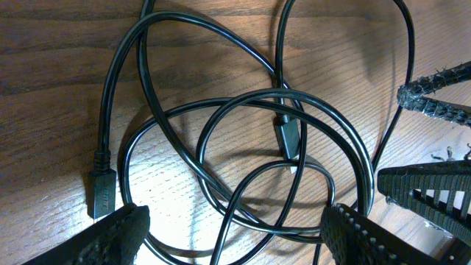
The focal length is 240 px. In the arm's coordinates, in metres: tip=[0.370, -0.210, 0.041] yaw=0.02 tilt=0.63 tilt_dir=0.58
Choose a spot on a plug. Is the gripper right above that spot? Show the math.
Plug: pixel (103, 193)
Going straight down, the gripper lands at: (189, 180)
Offset right in the image ≈ -0.044 m
Offset up in the image ≈ 0.004 m
Image right, in the arm's axes = (cos(yaw), sin(yaw)) = (cos(0.02), sin(0.02)) = (1.000, 0.020)
Image up, in the arm's axes = (-sin(yaw), cos(yaw)) = (-0.020, 1.000)
Move = offset right × image right + offset up × image up = -0.044 × (1.000, 0.020) + 0.004 × (-0.020, 1.000) = (-0.044, 0.003) m
New position = tip + move = (0.370, -0.210) + (-0.044, 0.003) = (0.326, -0.207) m
Distance to move = √((-0.044)² + 0.003²) = 0.044 m
Lined up (within 0.02 m)? 0.044 ≥ 0.02, so no
